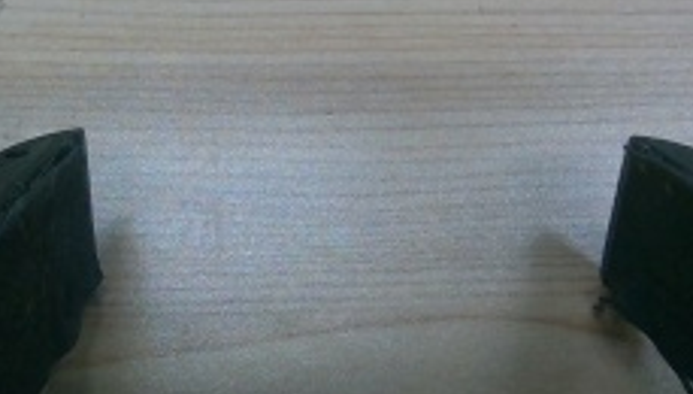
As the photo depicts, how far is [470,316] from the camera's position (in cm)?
11.0

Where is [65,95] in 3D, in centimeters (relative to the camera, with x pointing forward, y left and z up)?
(12.0, 5.4, 1.9)

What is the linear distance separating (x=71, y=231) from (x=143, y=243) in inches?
1.13

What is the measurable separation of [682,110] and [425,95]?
1.83 inches

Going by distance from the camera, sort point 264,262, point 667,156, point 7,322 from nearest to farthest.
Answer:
point 7,322
point 667,156
point 264,262

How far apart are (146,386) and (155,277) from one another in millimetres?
17

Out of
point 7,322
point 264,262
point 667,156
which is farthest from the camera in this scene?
point 264,262

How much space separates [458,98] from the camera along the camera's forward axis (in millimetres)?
123

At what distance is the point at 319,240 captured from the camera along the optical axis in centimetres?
11.3

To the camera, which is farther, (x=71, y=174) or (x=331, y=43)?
(x=331, y=43)

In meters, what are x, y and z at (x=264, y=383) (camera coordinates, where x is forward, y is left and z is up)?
(0.104, 0.013, -0.029)

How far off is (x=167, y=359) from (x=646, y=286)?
0.070m

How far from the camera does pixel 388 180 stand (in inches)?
4.62

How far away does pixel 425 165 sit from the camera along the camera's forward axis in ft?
0.388

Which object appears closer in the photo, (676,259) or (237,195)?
(676,259)

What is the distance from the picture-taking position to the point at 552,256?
0.377 feet

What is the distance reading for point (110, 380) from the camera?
102 mm

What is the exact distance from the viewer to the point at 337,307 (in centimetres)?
10.9

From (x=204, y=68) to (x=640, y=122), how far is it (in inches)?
3.19

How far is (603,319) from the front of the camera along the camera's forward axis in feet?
0.368

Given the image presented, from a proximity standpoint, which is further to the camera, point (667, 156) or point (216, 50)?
point (216, 50)

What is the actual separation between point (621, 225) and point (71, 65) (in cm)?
10.0

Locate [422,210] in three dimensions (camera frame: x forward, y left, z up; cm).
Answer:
(11.5, -1.3, -0.2)
